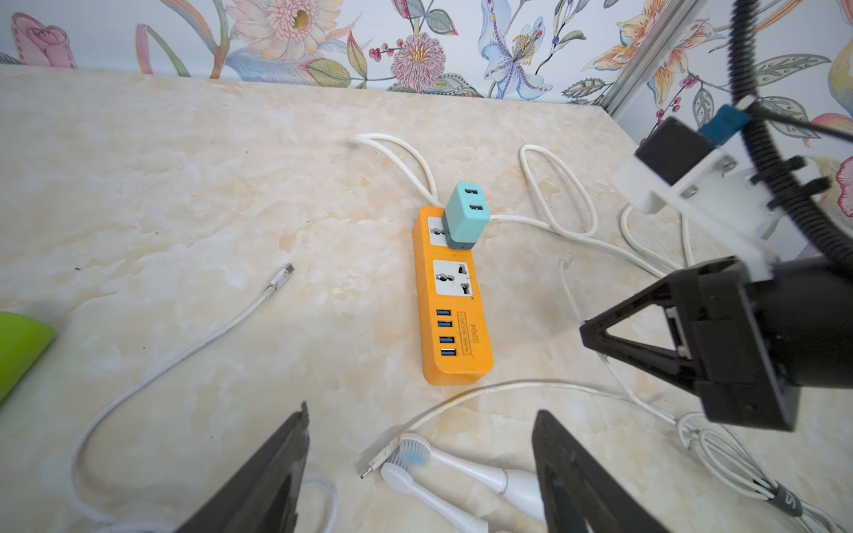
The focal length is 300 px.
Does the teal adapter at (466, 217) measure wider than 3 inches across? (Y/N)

N.

